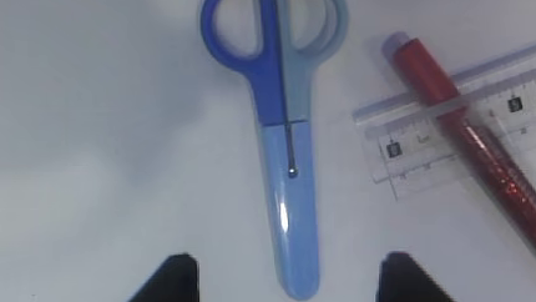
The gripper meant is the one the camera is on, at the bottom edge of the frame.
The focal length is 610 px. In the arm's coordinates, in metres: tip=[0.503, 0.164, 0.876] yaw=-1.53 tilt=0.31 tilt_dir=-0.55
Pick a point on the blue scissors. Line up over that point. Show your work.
Blue scissors: at (287, 124)
Going straight down, the gripper lands at: (234, 185)
Offset right in the image ≈ 0.019 m
Offset up in the image ≈ 0.023 m
Image right, in the arm's axes = (cos(yaw), sin(yaw)) = (cos(-1.53), sin(-1.53)) = (0.041, -0.999)
Image up, in the arm's axes = (-sin(yaw), cos(yaw)) = (0.999, 0.041)
Move = offset right × image right + offset up × image up = 0.019 × (0.041, -0.999) + 0.023 × (0.999, 0.041) = (0.024, -0.018) m
Goal = tip + move = (0.503, 0.164) + (0.024, -0.018) = (0.527, 0.146) m
Distance to move = √(0.024² + (-0.018)²) = 0.030 m
Lined up already (within 0.02 m)? 0.030 ≥ 0.02, so no
